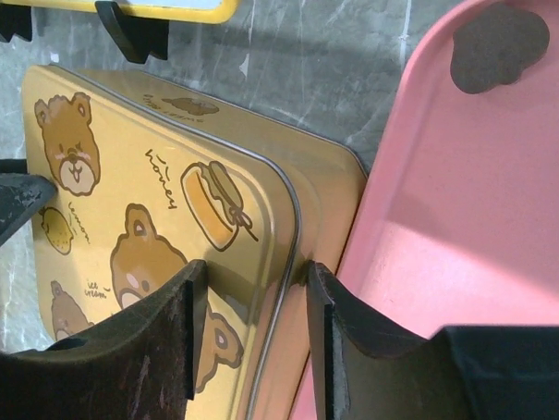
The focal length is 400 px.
Which one's nearer to the gripper jaws — the box at (x=193, y=180) or the pink tray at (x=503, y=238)? Reply in plain English. Answer: That would be the box.
